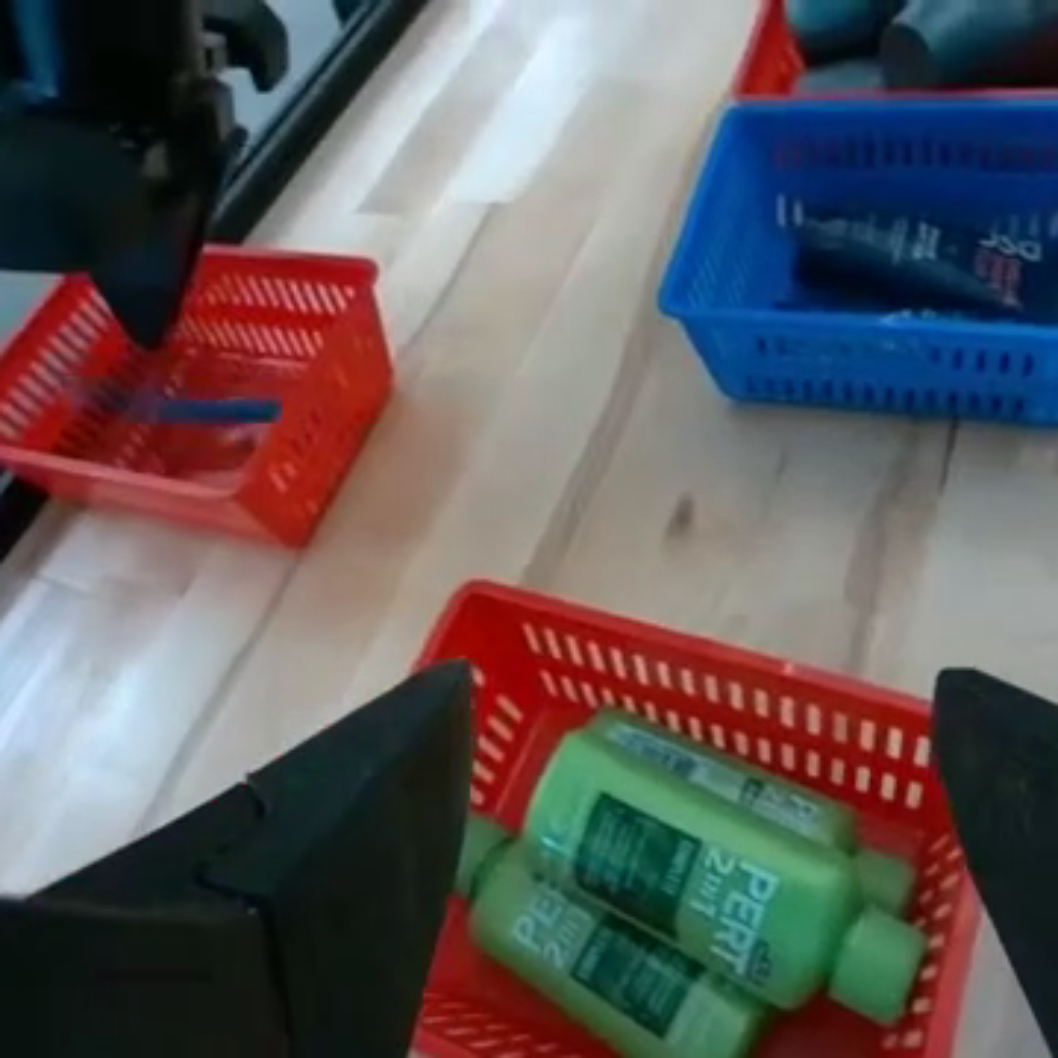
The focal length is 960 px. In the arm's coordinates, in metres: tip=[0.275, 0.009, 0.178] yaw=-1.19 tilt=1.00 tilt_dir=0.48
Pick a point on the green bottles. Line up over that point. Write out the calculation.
Green bottles: pixel (683, 877)
Going straight down, the gripper lands at: (752, 964)
Error right in the image ≈ -0.014 m
Error up in the image ≈ 0.018 m
Image right, in the arm's axes = (cos(yaw), sin(yaw)) = (cos(-1.19), sin(-1.19)) = (0.372, -0.928)
Image up, in the arm's axes = (-sin(yaw), cos(yaw)) = (0.928, 0.372)
Move = error right × image right + error up × image up = -0.014 × (0.372, -0.928) + 0.018 × (0.928, 0.372) = (0.011, 0.020) m
New position = tip + move = (0.275, 0.009) + (0.011, 0.020) = (0.286, 0.029) m
Distance to move = √(0.011² + 0.020²) = 0.023 m
Lined up already (within 0.02 m)? 0.023 ≥ 0.02, so no
